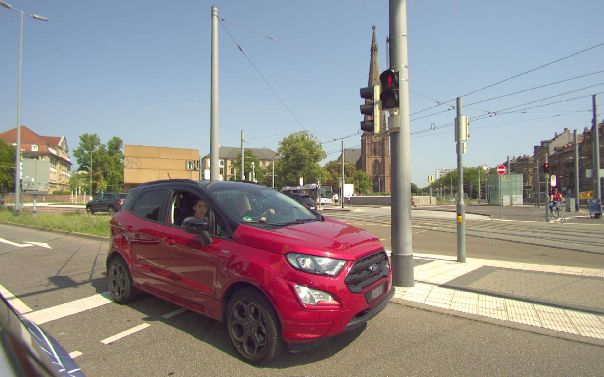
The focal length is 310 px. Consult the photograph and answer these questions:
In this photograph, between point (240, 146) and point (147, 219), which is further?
point (240, 146)

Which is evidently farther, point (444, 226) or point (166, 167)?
point (166, 167)

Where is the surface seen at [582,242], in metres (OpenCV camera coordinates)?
(8.34, 1.56, 9.17)

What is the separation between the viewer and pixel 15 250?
332 inches

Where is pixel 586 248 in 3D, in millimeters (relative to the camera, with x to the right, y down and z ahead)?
(7456, 1532, 8084)

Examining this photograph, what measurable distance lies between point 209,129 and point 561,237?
12.0 m

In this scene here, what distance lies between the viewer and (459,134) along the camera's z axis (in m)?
6.92

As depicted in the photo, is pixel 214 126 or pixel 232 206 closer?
pixel 232 206

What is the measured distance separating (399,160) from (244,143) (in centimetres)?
2507

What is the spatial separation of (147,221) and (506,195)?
50886 mm

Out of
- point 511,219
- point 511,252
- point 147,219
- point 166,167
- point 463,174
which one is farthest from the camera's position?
point 166,167

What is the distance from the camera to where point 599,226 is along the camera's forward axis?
45.7 feet

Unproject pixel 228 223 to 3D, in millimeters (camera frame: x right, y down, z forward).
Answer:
(-983, 504, 4515)

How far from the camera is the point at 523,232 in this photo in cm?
1191

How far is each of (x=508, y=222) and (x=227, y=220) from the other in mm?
17081

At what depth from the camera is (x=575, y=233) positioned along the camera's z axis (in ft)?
37.2

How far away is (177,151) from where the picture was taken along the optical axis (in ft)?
138

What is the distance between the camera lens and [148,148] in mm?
40482

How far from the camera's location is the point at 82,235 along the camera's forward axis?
10.2 m

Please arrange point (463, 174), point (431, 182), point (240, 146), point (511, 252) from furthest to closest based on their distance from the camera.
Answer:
point (431, 182), point (240, 146), point (511, 252), point (463, 174)

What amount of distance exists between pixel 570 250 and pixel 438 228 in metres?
5.77

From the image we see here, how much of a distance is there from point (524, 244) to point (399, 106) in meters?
7.17

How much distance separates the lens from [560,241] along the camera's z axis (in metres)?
9.49
